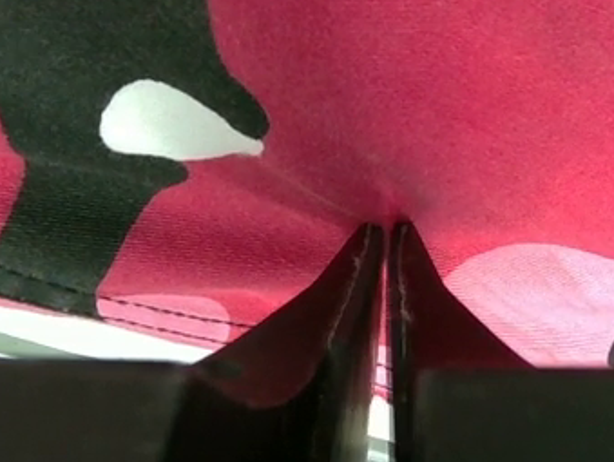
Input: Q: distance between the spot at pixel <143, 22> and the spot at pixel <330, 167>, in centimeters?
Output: As the crow flies, the spot at pixel <143, 22> to the spot at pixel <330, 167> is 4.1 centimeters.
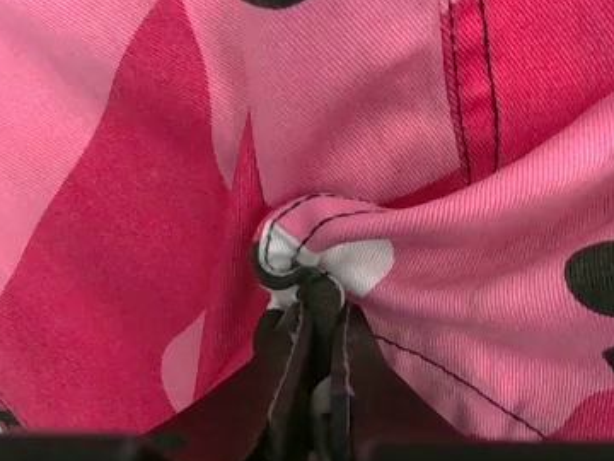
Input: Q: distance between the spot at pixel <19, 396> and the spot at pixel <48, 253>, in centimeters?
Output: As the crow flies, the spot at pixel <19, 396> to the spot at pixel <48, 253> is 3.9 centimeters.
